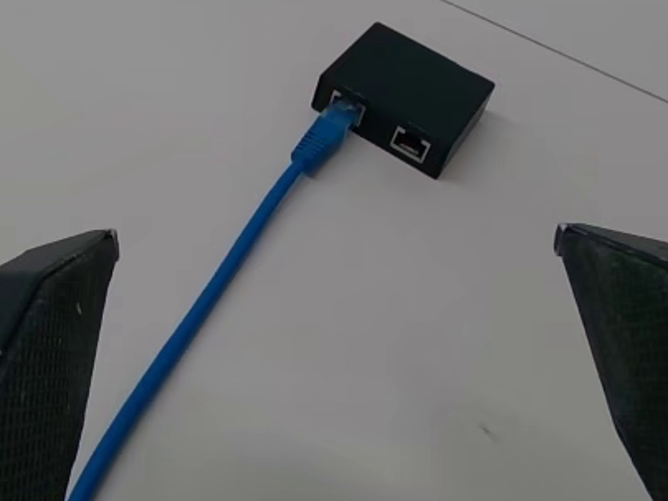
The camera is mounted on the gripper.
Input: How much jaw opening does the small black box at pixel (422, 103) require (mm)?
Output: 55 millimeters
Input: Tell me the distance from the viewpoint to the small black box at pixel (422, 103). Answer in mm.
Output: 234 millimeters
